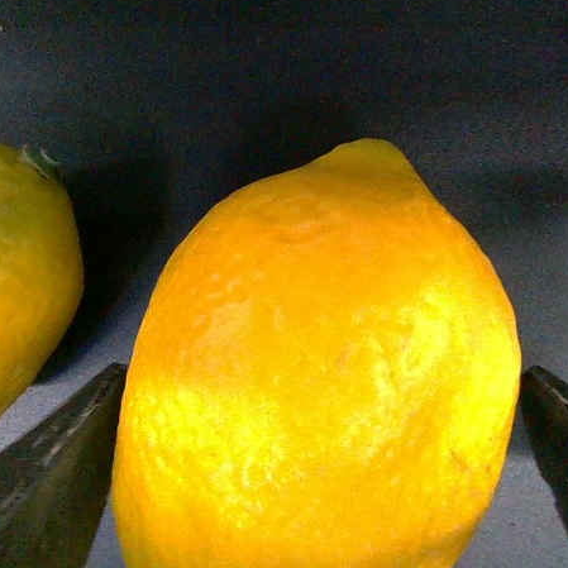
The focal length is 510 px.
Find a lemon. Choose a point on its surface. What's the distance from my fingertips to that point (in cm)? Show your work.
Where the fingertips would meet: at (319, 383), depth ≈ 10.0 cm
Lemon: at (323, 387), depth ≈ 6.4 cm
Forward = object depth - fingertip depth = 6.4 - 10.0 = -3.6 cm
Right of the fingertips ≈ -0.2 cm
Down from the fingertips ≈ -0.8 cm
Distance = sqrt(forward^2 + right^2 + down^2) = sqrt((-3.6)^2 + (-0.2)^2 + (-0.8)^2) = 3.7 cm
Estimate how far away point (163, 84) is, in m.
0.12
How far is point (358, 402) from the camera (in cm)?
6.4
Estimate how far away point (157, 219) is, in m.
0.13
